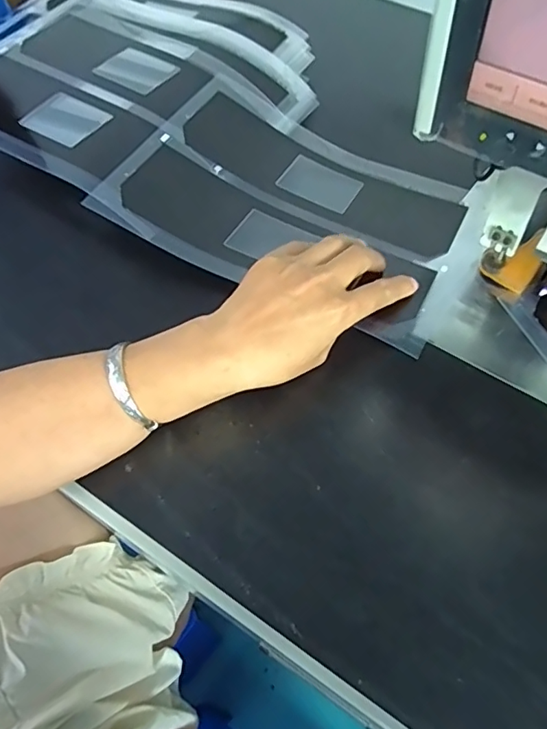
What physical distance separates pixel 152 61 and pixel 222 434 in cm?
38.2

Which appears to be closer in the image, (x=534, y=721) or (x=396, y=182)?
(x=534, y=721)

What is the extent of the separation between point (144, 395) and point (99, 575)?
0.711 feet

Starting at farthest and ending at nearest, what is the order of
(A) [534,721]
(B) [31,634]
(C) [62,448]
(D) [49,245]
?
1. (D) [49,245]
2. (B) [31,634]
3. (C) [62,448]
4. (A) [534,721]

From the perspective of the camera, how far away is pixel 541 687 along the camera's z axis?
0.262 metres

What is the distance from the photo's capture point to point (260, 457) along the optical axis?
0.352 metres

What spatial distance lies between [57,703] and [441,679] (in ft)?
1.013

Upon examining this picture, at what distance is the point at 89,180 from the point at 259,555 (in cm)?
32.7

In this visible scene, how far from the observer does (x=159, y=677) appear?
0.486 metres

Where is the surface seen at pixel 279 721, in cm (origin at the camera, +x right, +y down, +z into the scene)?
(1.2, 66.1, 91.5)

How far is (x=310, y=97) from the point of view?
56.1 centimetres

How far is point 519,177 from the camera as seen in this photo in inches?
13.81

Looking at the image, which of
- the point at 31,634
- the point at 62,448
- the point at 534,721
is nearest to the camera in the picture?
the point at 534,721

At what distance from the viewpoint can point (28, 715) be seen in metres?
0.399

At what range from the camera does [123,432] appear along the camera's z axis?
1.103 ft

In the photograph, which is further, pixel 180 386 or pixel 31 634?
pixel 31 634

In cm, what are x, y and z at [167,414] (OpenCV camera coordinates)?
(-6.8, 3.4, 34.6)

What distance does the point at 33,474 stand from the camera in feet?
1.072

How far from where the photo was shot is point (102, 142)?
1.556ft

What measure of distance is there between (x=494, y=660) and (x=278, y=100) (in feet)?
1.694

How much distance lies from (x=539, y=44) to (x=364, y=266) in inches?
6.50

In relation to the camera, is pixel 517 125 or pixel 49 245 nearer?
pixel 517 125

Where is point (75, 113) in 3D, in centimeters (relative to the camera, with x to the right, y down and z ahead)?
(-17.0, -21.6, 49.1)
